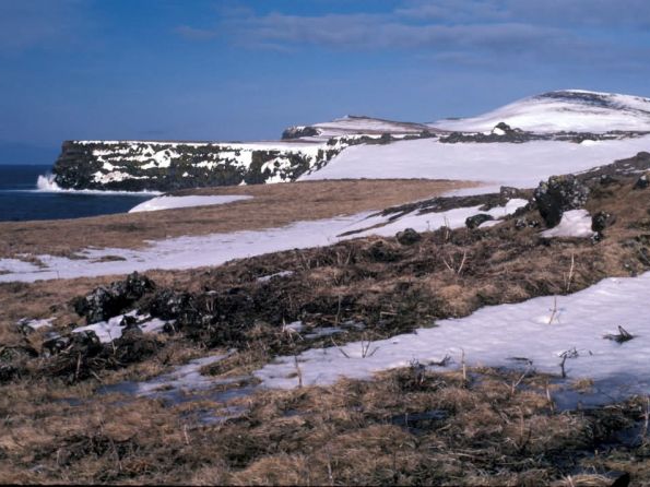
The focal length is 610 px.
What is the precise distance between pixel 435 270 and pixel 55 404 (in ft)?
25.8

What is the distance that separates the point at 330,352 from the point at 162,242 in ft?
74.7

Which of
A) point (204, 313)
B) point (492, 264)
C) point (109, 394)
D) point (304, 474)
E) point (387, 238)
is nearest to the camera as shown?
point (304, 474)

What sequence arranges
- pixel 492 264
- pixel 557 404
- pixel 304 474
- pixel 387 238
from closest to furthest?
pixel 304 474 < pixel 557 404 < pixel 492 264 < pixel 387 238

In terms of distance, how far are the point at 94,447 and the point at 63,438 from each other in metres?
0.49

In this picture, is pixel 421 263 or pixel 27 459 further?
pixel 421 263

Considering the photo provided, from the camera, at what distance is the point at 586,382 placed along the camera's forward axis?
6.79 metres

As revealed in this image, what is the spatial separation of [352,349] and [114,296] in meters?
6.29

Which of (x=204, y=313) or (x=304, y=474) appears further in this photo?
(x=204, y=313)

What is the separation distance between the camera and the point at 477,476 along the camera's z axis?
4721mm

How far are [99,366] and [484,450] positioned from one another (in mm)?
5820

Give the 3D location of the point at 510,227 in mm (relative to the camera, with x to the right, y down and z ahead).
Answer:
(5069, -432, 16645)

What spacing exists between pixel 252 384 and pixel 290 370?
24.1 inches

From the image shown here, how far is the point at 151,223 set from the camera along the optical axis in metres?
36.2

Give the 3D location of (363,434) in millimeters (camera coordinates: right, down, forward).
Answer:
(348, 1734, 5563)

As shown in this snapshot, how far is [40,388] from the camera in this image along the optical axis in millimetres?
7977

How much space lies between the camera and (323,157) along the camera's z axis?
7582cm

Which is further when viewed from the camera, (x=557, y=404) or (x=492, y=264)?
(x=492, y=264)

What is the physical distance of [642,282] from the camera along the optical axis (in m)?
10.9

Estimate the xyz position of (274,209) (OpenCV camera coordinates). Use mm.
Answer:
(-3359, -2302, 40979)

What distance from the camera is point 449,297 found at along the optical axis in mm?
10546

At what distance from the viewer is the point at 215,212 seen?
41.2 metres

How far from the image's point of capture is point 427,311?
10161mm
